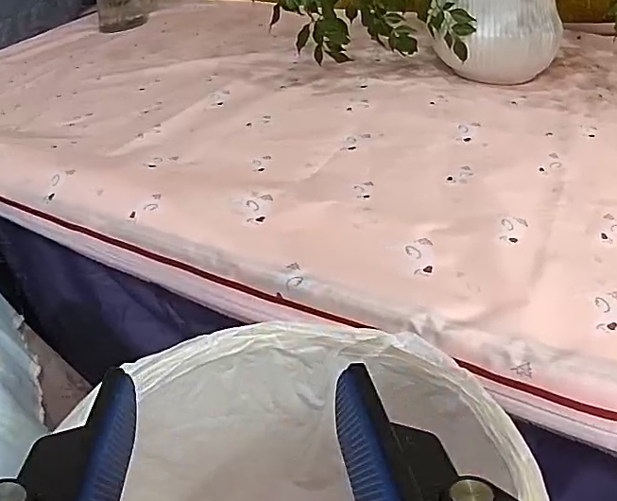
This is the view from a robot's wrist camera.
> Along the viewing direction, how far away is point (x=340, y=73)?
Roughly 66.8 centimetres.
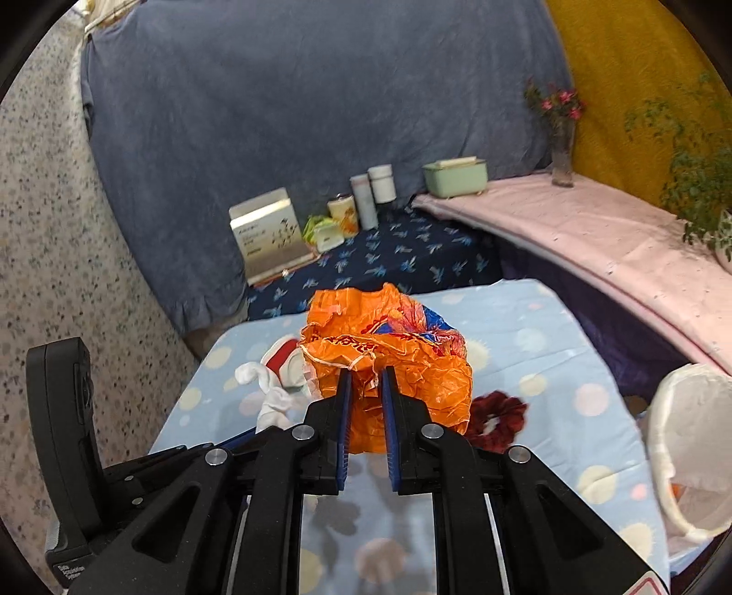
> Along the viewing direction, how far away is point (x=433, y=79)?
Roughly 73.0 centimetres.
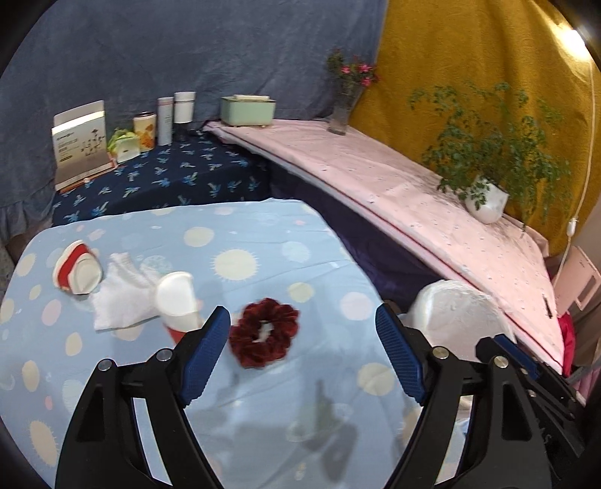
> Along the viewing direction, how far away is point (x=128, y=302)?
Roughly 21.2 centimetres.
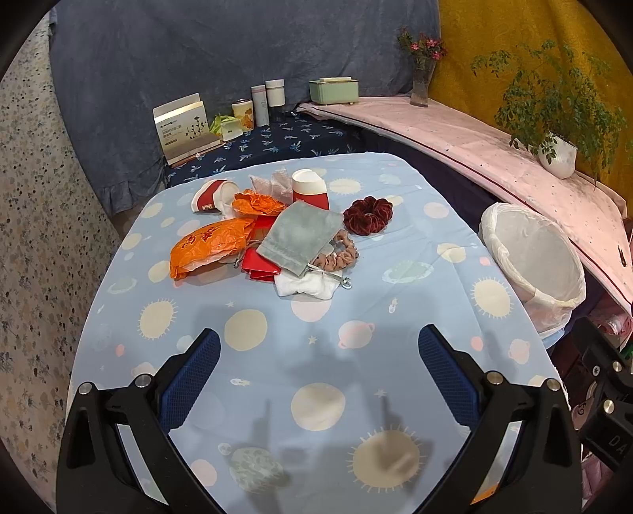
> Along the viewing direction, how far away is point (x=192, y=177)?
Roughly 61.6 centimetres.
